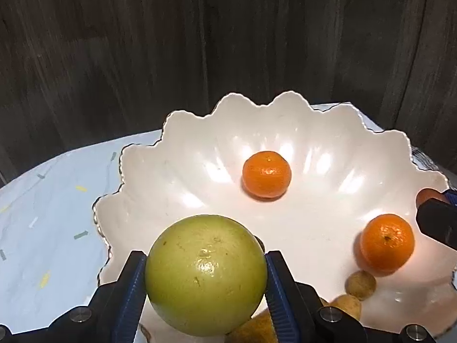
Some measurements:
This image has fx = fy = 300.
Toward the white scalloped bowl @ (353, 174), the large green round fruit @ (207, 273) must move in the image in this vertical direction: up.
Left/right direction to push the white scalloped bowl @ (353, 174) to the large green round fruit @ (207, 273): left.
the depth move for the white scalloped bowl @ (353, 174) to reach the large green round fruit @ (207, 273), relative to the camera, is closer
